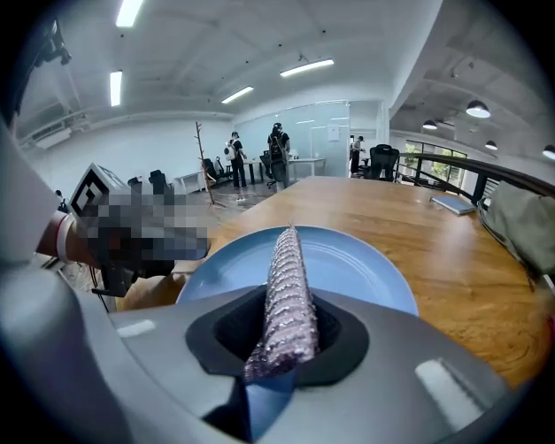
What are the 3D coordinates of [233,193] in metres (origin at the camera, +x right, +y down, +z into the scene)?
(-1.236, -0.801, 3.593)

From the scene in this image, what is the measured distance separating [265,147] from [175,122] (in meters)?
3.182

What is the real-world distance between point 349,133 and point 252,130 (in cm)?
316.2

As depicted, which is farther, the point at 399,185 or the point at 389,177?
the point at 389,177

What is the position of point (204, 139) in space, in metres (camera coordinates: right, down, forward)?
(-2.672, -2.997, 4.056)

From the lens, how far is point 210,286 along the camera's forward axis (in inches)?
6.21

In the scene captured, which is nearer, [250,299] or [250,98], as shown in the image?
[250,299]

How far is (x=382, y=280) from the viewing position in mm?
126

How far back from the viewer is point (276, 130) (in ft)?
7.323

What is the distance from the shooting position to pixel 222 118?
427.8cm

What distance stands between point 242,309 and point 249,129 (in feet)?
17.733

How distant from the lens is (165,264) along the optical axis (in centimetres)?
16.7

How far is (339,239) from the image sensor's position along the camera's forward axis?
0.666 feet

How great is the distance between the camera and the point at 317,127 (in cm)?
318.1

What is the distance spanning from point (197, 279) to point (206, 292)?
0.067 feet

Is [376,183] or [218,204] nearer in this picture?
[376,183]

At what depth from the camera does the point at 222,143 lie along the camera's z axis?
4.599 meters

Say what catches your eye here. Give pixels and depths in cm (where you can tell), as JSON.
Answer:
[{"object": "plate", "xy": [359, 267], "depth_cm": 15.9}, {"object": "scrubber", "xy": [287, 286]}]
